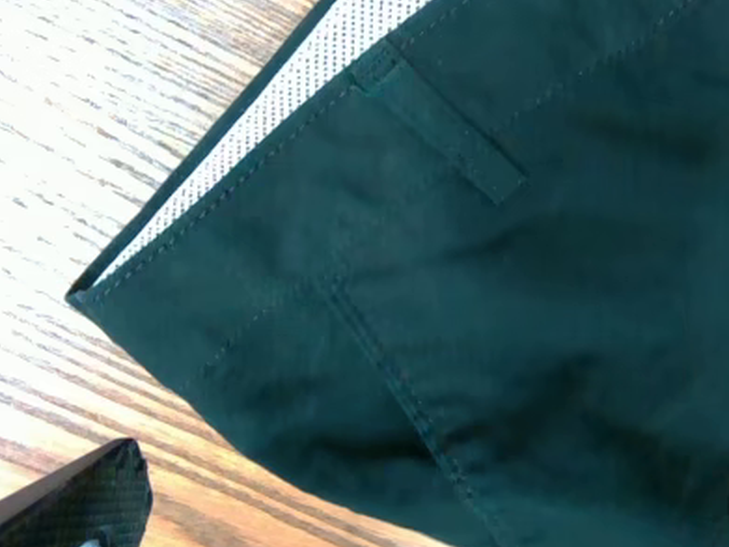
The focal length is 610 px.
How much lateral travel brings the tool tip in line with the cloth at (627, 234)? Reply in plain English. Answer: I need to move sideways to line up with the cloth at (627, 234), and the move is 5.4 centimetres right.
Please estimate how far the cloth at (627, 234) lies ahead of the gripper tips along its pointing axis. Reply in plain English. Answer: Along where the gripper points, the separation between its tips and the cloth at (627, 234) is 9.2 centimetres.
